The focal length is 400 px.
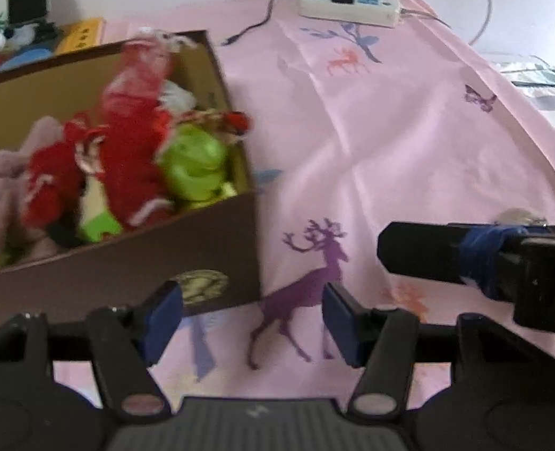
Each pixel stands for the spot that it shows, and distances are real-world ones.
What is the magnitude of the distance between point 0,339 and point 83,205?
6.81 inches

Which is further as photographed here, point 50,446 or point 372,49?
point 372,49

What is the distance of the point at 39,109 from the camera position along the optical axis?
0.304m

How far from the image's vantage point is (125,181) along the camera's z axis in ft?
0.633

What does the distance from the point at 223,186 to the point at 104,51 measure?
0.171 metres

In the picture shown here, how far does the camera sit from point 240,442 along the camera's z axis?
54 millimetres

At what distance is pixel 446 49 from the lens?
511mm

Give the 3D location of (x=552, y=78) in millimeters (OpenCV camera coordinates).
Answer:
(646, -324, 708)

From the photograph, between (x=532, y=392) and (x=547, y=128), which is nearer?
(x=532, y=392)

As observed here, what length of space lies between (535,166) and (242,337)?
356 mm

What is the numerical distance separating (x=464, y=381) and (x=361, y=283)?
218 millimetres

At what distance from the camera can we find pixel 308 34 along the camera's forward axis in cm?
51.9

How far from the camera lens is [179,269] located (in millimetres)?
205

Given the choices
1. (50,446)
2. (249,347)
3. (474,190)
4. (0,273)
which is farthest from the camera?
(474,190)

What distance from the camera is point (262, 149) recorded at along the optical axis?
36.7 centimetres

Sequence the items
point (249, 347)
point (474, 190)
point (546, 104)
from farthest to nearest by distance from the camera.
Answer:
point (546, 104) > point (474, 190) > point (249, 347)

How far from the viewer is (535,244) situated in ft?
0.235

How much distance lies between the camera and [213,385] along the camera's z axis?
0.233 metres

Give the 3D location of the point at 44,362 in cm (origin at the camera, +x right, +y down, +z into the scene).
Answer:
(-4.9, 3.0, 7.0)

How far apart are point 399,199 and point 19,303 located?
0.296 meters

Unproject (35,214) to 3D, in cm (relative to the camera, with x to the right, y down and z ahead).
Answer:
(-14.9, -0.4, 21.1)

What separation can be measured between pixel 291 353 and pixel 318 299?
0.044 metres

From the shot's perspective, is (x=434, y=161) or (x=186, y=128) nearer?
(x=186, y=128)
